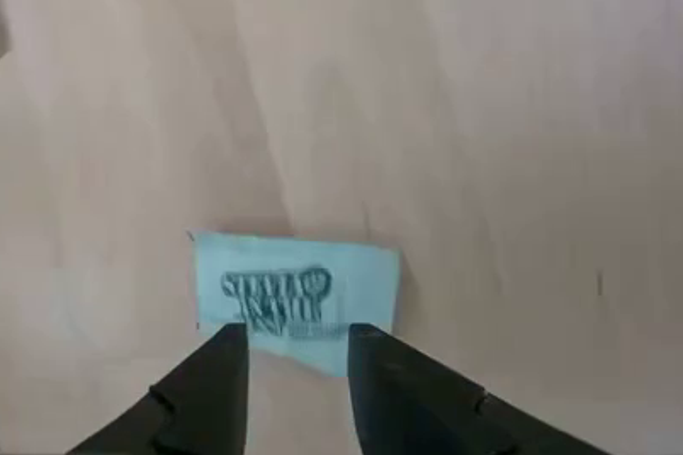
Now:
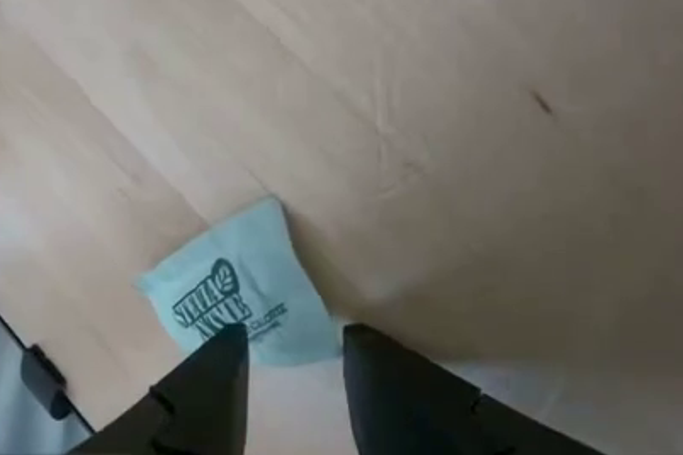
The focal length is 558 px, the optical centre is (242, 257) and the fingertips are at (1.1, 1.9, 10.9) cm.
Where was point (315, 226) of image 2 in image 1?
[417, 284]
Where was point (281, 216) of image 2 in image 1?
[397, 266]
